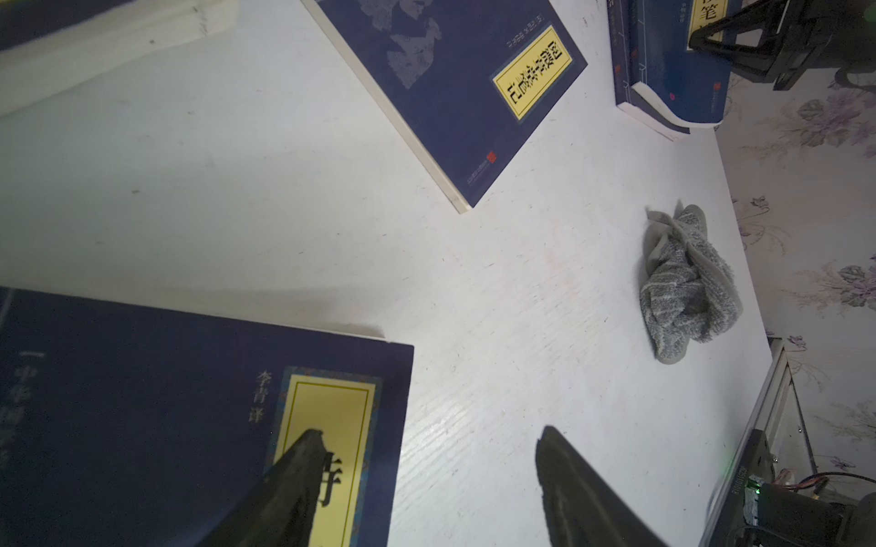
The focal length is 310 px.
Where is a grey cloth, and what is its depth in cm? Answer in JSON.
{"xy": [691, 306], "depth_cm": 27.5}
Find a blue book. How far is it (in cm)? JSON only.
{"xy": [682, 78], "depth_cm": 34.0}
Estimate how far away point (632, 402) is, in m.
0.267
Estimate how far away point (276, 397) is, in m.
0.109
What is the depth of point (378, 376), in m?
0.119
